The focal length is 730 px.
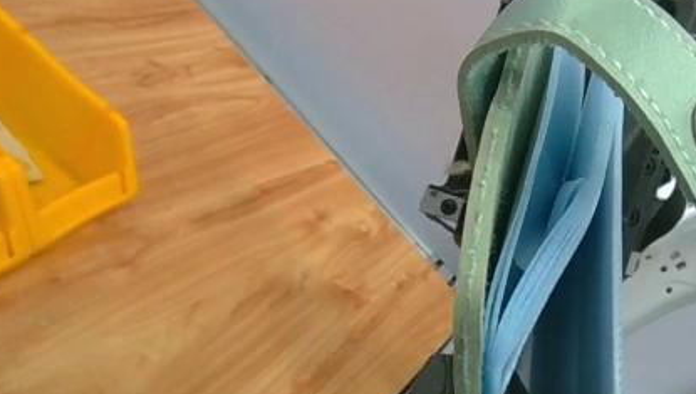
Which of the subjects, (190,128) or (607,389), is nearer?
(607,389)

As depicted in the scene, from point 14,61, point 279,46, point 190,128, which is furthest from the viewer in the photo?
point 279,46

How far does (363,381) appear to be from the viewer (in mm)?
721

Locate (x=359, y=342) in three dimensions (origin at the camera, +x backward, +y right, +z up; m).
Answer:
(-0.754, 0.013, -0.152)

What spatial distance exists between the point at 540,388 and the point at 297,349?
60.3 centimetres

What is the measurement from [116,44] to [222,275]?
0.295 m

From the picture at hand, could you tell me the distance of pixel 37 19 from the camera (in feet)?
2.618

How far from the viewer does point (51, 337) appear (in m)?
0.576

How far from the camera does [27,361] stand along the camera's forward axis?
554 millimetres

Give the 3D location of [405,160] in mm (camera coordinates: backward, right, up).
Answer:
(-997, 80, 49)

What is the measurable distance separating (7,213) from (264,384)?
241 millimetres

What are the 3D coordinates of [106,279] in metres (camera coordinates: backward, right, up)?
(-0.638, -0.195, -0.070)

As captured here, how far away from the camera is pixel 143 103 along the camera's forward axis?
2.639 ft

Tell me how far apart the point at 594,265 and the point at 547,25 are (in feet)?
0.131

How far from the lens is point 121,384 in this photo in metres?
0.580

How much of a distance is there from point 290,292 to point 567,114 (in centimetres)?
64.7

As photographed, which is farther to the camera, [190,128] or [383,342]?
[190,128]

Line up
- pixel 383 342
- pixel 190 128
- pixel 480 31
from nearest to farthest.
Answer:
pixel 383 342
pixel 190 128
pixel 480 31

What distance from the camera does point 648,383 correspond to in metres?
0.900

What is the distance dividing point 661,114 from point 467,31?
2.737ft

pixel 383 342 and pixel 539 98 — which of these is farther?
pixel 383 342

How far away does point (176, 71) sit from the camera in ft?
2.865

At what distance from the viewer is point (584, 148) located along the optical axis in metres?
0.116
